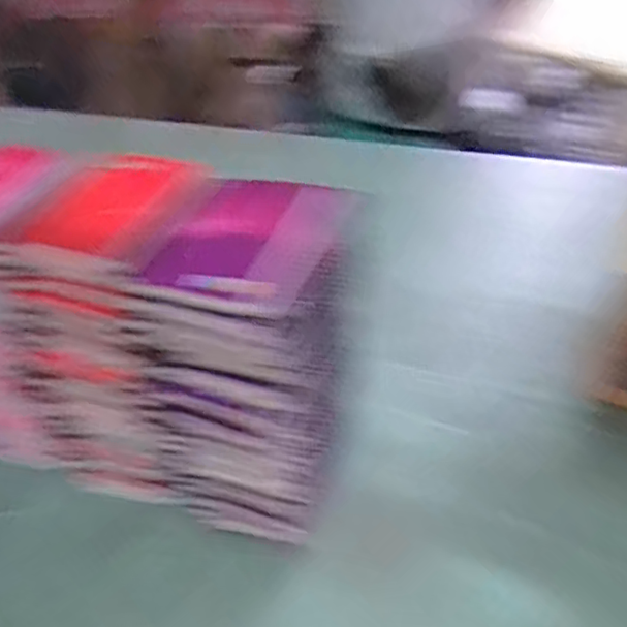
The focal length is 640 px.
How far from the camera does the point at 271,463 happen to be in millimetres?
447

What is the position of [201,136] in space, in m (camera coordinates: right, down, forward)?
(-0.203, -0.316, 1.157)

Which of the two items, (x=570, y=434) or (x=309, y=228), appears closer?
(x=309, y=228)

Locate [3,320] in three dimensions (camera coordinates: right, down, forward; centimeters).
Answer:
(-25.3, 0.6, 50.0)

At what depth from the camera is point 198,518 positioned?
54.0 centimetres

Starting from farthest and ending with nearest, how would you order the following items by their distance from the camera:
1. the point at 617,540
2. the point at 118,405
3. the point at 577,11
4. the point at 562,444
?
the point at 577,11 > the point at 562,444 > the point at 617,540 > the point at 118,405

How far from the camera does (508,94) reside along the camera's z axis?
195.0cm

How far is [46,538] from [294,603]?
24.2 centimetres

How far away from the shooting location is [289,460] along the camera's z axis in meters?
0.444

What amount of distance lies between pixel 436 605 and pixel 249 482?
174mm

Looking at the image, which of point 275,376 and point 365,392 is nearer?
point 275,376

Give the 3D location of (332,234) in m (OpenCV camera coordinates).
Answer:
(0.011, -0.049, 0.409)

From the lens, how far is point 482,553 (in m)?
0.531

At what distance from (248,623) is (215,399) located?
0.188 metres

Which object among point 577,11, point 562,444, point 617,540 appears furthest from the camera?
point 577,11

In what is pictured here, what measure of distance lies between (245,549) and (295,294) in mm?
257

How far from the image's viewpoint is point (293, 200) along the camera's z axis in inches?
17.45

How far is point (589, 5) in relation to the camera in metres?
1.791

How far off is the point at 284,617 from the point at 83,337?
26.2 cm

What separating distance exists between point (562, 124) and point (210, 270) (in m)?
1.915

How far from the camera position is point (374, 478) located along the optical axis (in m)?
0.556

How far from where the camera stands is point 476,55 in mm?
1838
